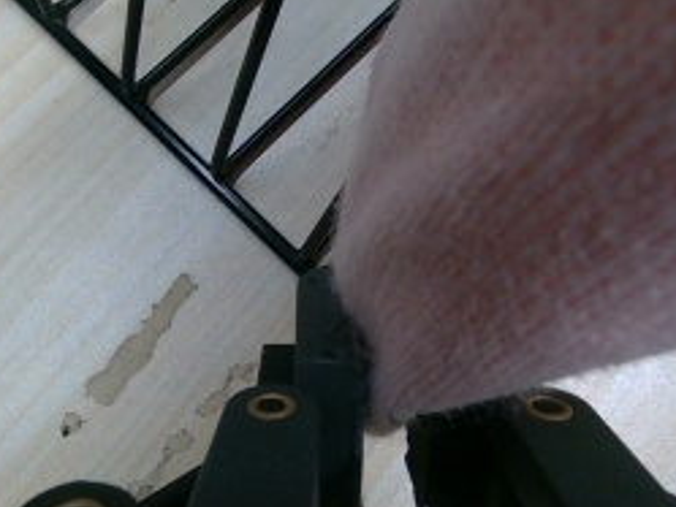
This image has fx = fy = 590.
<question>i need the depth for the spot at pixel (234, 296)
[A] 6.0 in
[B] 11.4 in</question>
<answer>[A] 6.0 in</answer>
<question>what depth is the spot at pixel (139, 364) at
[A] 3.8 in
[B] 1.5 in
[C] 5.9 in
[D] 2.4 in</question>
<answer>[C] 5.9 in</answer>
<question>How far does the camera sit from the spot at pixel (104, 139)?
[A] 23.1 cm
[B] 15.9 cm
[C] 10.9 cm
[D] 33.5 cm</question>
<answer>[B] 15.9 cm</answer>
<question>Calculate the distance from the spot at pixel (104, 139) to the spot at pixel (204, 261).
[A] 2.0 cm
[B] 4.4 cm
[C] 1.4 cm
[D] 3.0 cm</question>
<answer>[B] 4.4 cm</answer>
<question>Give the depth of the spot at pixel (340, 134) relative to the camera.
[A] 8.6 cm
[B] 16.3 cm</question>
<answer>[B] 16.3 cm</answer>
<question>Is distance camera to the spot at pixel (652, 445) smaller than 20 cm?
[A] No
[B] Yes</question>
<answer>[B] Yes</answer>
